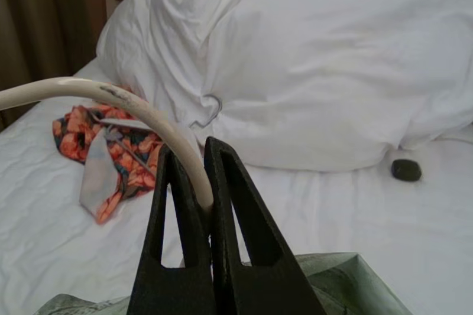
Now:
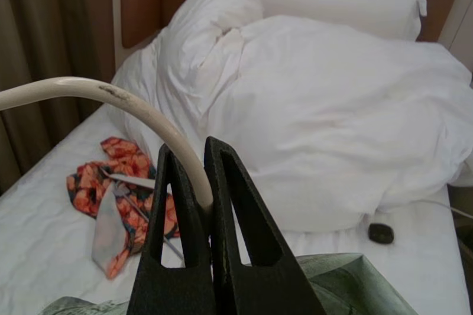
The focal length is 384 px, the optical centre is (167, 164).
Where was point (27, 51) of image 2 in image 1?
[13, 10]
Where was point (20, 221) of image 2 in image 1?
[0, 168]
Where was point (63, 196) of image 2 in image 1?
[49, 144]
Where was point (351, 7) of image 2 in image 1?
out of view
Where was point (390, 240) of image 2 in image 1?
[417, 177]
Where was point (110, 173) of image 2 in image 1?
[100, 118]
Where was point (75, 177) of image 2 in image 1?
[62, 121]
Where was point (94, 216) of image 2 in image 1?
[83, 161]
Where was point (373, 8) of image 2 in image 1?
out of view
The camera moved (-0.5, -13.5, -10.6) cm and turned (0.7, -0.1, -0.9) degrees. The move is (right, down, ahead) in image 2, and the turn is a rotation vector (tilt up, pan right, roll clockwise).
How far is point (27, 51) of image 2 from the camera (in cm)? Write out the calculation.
Same point in image 1: (13, 10)
Lens distortion: small
With the camera's turn undone = (13, 10) rotated by (-0.7, 0.1, 0.9) degrees = (17, 13)
Disparity in y = 13 - 51 = -38 px
Pixels from centre = 13 - 164 = -151 px
Depth = (focal length × move down - pixels from centre × move ahead) / disparity = (384 × (-13.5) - (-151) × (-10.6)) / (-38) = (-5184 - 1600.6) / (-38) = -6784.6 / (-38) = 178.5 cm
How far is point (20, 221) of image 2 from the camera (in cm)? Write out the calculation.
Same point in image 1: (0, 168)
Lens distortion: small
With the camera's turn undone = (0, 168) rotated by (-0.7, 0.1, 0.9) degrees = (1, 170)
Disparity in y = 170 - 221 = -51 px
Pixels from centre = 170 - 164 = 6 px
Depth = (focal length × move down - pixels from centre × move ahead) / disparity = (384 × (-13.5) - 6 × (-10.6)) / (-51) = (-5184 - (-63.6)) / (-51) = -5120.4 / (-51) = 100.4 cm
